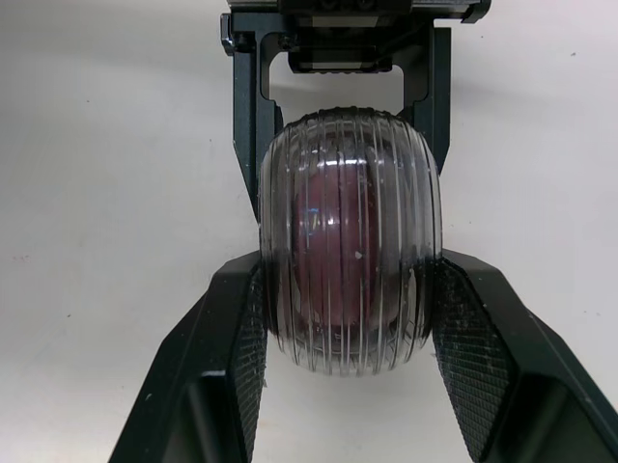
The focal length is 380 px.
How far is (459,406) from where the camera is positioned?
0.077 metres

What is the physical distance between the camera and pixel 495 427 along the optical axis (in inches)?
2.46

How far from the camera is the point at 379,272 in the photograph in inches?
3.12

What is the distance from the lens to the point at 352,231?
0.256 ft

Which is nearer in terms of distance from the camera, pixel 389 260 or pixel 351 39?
pixel 389 260

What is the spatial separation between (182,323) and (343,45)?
0.345 feet

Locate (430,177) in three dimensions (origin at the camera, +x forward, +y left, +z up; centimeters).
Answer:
(8.6, -2.7, 1.3)

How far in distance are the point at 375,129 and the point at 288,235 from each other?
0.031 m

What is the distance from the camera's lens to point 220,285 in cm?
7.5

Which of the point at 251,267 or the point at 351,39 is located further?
the point at 351,39

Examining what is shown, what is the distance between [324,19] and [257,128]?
0.037m

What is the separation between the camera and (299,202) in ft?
0.269

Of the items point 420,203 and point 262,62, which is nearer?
point 420,203

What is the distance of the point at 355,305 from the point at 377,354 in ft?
0.047

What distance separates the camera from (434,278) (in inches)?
3.42

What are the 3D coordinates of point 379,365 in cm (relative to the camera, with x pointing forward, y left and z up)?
(8.7, -1.6, -3.1)

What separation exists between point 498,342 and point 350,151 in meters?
0.046

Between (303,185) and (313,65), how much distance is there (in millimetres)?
75

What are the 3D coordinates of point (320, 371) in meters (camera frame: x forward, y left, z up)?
(0.089, -0.002, -0.033)

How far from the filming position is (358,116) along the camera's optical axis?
0.090m

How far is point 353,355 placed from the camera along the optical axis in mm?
84
